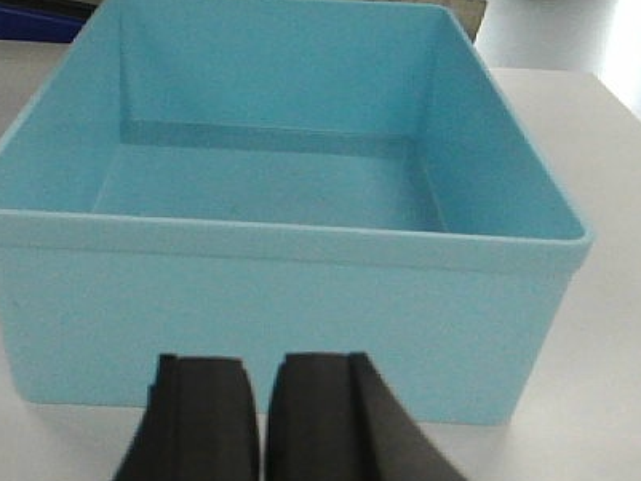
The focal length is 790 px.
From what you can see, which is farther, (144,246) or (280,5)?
(280,5)

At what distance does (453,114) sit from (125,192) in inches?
8.57

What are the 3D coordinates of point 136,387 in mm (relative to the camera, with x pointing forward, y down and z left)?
(345, 64, 80)

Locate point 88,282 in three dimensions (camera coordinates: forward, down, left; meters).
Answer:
(0.311, 0.017, 0.092)

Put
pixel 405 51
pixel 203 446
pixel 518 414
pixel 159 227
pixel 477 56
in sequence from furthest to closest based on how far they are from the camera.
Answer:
pixel 405 51
pixel 477 56
pixel 518 414
pixel 159 227
pixel 203 446

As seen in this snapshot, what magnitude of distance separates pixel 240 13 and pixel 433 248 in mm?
321

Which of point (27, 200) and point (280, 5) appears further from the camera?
point (280, 5)

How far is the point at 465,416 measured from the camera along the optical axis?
369 mm

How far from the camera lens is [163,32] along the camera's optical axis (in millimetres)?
562

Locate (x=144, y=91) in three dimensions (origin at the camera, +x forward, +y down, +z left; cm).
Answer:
(58.2, -11.2, 13.2)

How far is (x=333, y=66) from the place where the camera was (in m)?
0.585

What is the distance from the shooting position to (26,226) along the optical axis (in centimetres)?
29.4

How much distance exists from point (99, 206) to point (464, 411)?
0.845 ft

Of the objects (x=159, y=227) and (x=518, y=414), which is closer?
(x=159, y=227)

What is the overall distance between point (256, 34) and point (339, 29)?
0.061 metres

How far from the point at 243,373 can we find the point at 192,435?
0.77 inches

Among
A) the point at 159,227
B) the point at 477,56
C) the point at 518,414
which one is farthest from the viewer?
the point at 477,56

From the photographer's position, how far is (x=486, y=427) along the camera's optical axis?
371 millimetres

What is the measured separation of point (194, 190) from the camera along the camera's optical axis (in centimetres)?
51.6

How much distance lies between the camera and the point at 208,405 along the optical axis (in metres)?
0.098

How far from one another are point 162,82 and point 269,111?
0.084 meters

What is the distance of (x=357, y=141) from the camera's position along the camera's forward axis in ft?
1.952

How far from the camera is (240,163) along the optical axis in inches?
21.71
